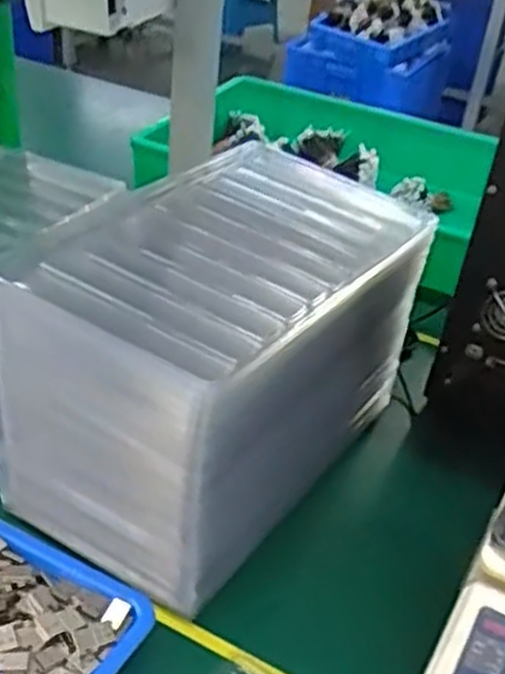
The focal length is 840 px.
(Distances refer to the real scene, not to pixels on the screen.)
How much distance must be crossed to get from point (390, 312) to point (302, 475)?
0.141 metres

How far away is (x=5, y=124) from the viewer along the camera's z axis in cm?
118.2

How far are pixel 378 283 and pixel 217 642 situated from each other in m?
0.257

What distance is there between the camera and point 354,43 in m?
2.581

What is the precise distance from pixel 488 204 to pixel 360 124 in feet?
1.756

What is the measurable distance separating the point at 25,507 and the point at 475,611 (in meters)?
0.312

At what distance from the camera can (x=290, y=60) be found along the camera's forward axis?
2.662m

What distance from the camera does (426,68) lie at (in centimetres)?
277.1

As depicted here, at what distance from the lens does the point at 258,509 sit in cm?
54.4

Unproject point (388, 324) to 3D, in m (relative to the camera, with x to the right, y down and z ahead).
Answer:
(0.101, -0.007, 0.637)

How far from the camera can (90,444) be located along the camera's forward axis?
20.08 inches

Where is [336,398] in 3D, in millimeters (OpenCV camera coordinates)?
(58, 45, 584)

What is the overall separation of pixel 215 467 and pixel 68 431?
111mm

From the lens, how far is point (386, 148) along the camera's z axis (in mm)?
1116

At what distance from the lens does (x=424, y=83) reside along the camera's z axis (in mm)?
2795

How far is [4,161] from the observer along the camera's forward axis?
0.834m

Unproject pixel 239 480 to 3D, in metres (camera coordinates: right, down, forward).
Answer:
(-0.008, 0.087, 0.498)

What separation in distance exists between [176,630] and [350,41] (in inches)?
93.03
